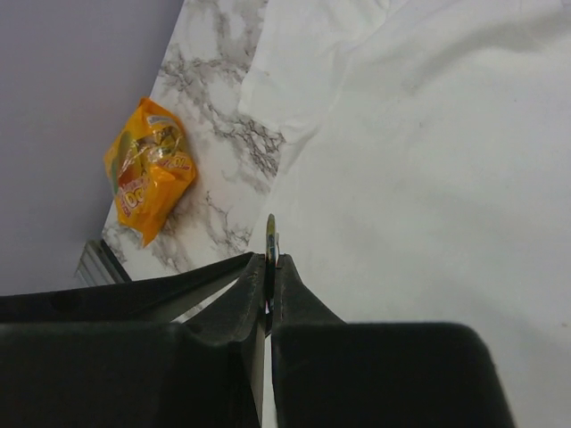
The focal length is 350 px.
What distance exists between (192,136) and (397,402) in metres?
0.548

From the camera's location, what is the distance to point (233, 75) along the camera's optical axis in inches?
19.29

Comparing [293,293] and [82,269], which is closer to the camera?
[293,293]

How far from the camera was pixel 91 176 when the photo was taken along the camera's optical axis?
0.655m

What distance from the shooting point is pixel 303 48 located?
41.2 centimetres

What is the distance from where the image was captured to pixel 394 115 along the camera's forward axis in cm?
33.5

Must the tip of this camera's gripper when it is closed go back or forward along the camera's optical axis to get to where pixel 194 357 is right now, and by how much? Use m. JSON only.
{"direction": "back", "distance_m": 0.107}

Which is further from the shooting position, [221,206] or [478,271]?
[221,206]

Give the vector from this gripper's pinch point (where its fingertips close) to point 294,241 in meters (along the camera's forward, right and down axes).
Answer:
(0.247, 0.014, 0.009)

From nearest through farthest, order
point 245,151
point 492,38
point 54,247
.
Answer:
point 492,38 → point 245,151 → point 54,247

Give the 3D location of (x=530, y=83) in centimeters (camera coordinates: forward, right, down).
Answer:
(26.7, 18.7, -10.2)

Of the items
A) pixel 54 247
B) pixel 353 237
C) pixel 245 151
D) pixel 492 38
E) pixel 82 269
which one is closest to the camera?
pixel 492 38

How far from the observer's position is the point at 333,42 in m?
0.387

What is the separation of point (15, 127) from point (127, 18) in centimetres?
25.0

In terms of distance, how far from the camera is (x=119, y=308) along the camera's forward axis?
121mm

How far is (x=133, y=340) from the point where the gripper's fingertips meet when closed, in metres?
0.116

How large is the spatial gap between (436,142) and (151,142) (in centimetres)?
39.0

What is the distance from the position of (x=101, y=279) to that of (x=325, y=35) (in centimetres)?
59.0

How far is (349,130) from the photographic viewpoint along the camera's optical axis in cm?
36.4

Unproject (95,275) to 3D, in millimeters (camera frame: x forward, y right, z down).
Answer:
(690, -381, 118)

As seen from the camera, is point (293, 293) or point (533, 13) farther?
point (533, 13)

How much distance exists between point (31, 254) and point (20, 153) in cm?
20.2

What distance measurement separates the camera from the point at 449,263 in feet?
0.970

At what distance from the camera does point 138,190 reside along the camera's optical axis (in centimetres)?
50.8

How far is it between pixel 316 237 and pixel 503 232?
175mm

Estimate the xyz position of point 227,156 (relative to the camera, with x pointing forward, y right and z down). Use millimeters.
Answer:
(483, -84, -82)

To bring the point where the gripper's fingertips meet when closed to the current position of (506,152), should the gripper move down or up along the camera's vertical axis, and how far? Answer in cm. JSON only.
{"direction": "up", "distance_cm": 7.0}
